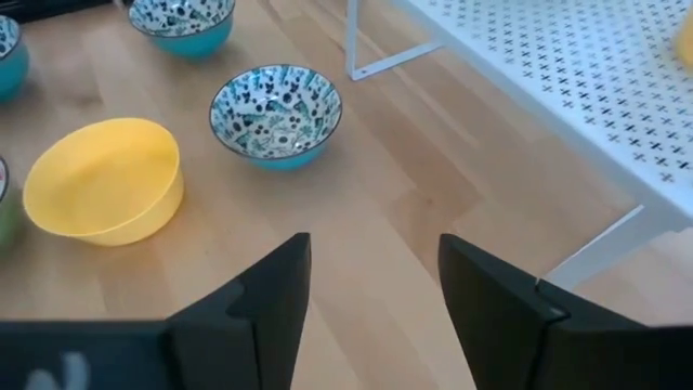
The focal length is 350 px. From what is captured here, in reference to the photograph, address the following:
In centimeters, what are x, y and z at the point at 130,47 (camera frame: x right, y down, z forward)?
(-32.8, -22.7, 53.3)

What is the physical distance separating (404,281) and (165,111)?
361 millimetres

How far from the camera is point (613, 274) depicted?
0.304m

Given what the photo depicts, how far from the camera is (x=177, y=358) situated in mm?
35

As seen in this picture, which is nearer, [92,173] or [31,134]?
[92,173]

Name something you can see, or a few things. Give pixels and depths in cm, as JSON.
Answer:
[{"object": "yellow bowl", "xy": [104, 178], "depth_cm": 34.7}, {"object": "rack leg", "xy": [589, 255], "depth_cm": 24.1}, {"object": "blue-green bowl", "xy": [276, 114], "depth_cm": 37.2}]

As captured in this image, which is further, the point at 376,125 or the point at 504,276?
the point at 376,125

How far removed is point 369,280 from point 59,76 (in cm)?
52.6

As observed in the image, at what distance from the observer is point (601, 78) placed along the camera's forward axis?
0.808ft

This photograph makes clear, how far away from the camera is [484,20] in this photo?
0.301m

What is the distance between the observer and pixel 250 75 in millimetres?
349

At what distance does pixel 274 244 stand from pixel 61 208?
0.190 meters

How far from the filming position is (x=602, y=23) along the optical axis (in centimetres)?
29.2

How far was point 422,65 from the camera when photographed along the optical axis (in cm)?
48.7

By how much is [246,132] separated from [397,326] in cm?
23.1

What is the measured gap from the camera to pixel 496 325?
0.075 metres

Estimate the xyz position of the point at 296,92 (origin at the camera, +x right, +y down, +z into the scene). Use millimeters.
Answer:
(-51, -107, 366)
